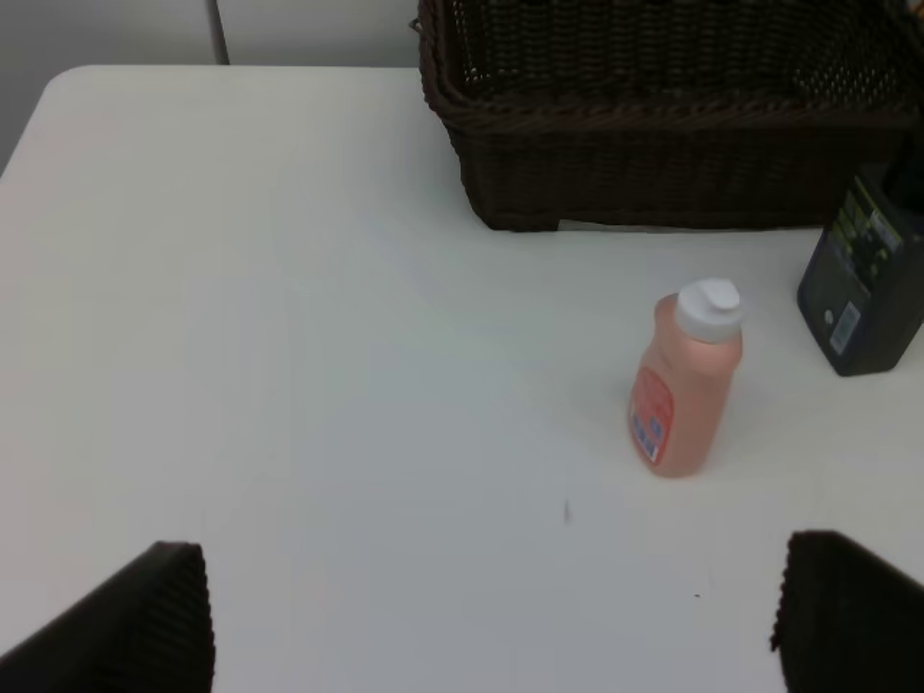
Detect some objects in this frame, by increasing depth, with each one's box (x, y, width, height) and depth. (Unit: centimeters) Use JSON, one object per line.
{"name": "pink bottle", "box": [628, 279, 114, 197], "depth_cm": 39.5}
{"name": "dark brown wicker basket", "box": [419, 0, 505, 231], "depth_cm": 46.9}

